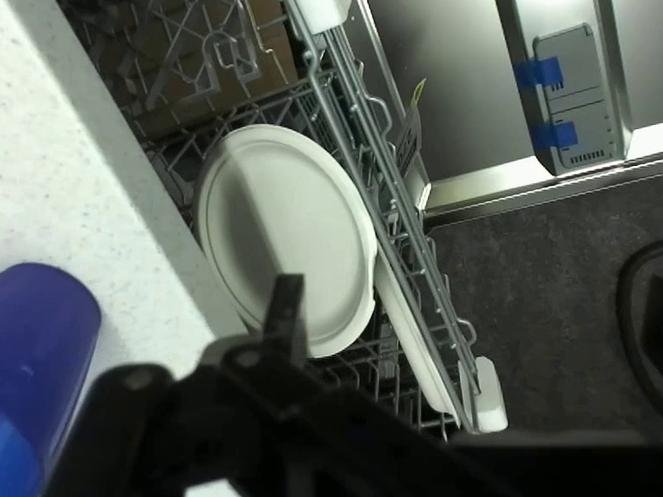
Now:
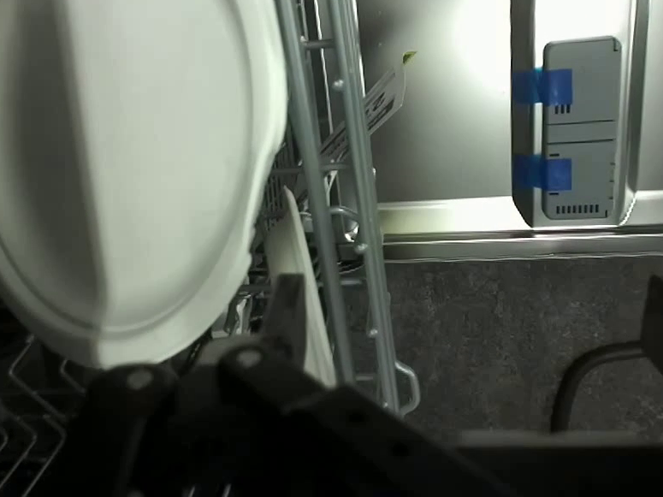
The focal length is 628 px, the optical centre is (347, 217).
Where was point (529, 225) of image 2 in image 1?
[553, 175]
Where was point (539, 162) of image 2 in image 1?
[549, 128]
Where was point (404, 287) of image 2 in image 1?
[468, 233]
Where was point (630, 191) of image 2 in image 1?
[627, 132]
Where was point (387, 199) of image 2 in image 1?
[438, 178]
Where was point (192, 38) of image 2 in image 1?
[321, 204]
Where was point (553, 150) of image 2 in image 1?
[557, 117]
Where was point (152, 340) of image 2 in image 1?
[336, 344]
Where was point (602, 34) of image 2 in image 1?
[575, 24]
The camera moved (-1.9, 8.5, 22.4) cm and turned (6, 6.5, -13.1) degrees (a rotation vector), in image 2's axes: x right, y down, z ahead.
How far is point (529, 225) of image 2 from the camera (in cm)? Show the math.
In image 1: (553, 175)
Lens distortion: small
Corrected for the turn = (553, 175) rotated by (-6, -6.5, 13.1) degrees = (474, 279)
Parallax in x = 474 - 529 = -55 px
Pixels from centre = 474 - 347 = 127 px
Depth = (focal length × move right - pixels from centre × move ahead) / parallax = (628 × (-1.9) - 127 × 22.4) / (-55) = (-1193.2 - 2844.8) / (-55) = -4038 / (-55) = 73.4 cm
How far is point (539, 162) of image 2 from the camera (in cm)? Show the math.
In image 1: (549, 128)
Lens distortion: small
Corrected for the turn = (549, 128) rotated by (-6, -6.5, 13.1) degrees = (479, 234)
Parallax in y = 234 - 162 = 72 px
Pixels from centre = 234 - 217 = 17 px
Depth = (focal length × move down - pixels from centre × move ahead) / parallax = (628 × 8.5 - 17 × 22.4) / 72 = (5338 - 380.8) / 72 = 4957.2 / 72 = 68.8 cm
